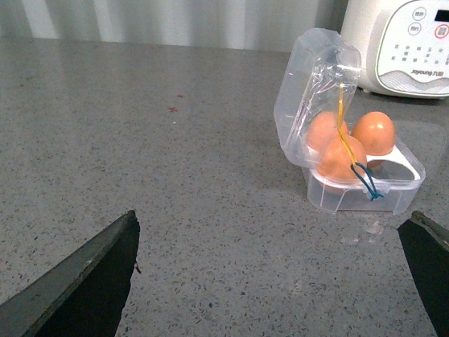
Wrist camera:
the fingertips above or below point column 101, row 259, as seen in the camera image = above
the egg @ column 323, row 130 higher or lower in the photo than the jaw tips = higher
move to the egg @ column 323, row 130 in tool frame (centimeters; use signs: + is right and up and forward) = 5.2, -3.3, 13.6
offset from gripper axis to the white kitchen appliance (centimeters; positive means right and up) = 23.3, 0.9
